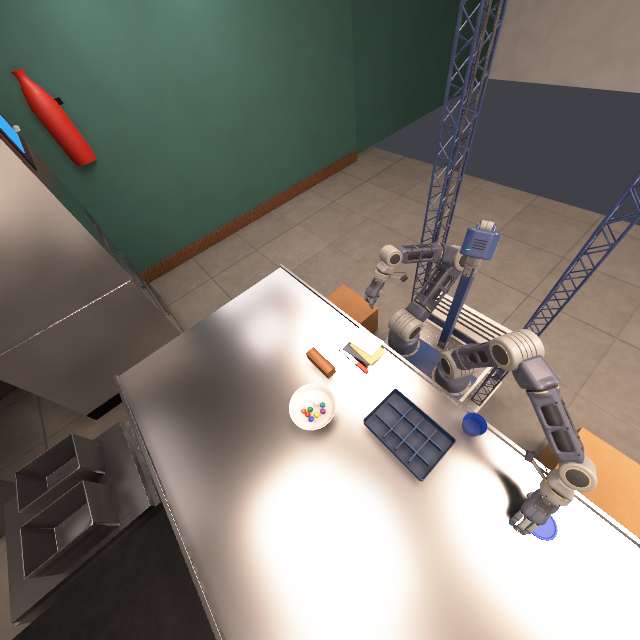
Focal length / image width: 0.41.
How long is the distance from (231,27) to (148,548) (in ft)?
12.160

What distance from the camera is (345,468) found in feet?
3.162

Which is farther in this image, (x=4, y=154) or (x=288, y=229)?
(x=288, y=229)

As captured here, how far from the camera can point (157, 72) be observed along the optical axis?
2309mm

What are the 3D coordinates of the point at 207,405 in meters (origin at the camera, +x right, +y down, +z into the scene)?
(-0.470, 0.357, 1.180)

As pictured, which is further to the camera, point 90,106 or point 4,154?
point 90,106

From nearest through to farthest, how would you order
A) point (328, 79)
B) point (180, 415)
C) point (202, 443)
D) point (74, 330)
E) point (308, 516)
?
point (308, 516), point (202, 443), point (180, 415), point (74, 330), point (328, 79)

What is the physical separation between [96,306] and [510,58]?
7.282 meters

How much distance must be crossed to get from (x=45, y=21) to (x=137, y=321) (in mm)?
2021

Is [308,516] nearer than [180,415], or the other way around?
[308,516]

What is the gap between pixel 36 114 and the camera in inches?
78.75

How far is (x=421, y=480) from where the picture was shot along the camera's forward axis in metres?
0.888

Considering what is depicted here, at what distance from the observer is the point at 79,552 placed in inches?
43.87

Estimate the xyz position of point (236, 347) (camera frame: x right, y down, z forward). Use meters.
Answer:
(-0.396, 0.130, 1.337)

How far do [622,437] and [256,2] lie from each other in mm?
4259

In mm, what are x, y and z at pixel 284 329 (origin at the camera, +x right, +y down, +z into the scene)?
(-171, 46, 1359)

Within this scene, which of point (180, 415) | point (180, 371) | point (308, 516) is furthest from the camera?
point (180, 371)

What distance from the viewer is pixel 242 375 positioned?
4.073ft

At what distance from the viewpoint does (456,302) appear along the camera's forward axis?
112.6 centimetres

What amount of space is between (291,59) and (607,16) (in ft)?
15.467

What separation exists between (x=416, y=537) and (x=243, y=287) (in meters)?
2.525

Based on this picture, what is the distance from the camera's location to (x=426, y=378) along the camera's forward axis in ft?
3.583

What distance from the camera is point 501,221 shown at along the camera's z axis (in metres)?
2.921
